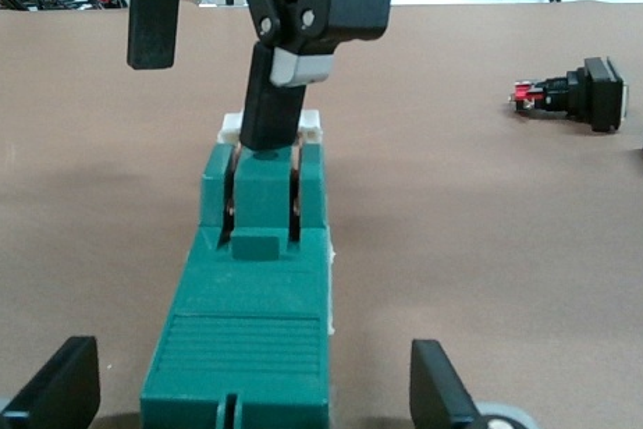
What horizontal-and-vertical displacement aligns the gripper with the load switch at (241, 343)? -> 0.1 centimetres to the left and 2.1 centimetres up, roughly.
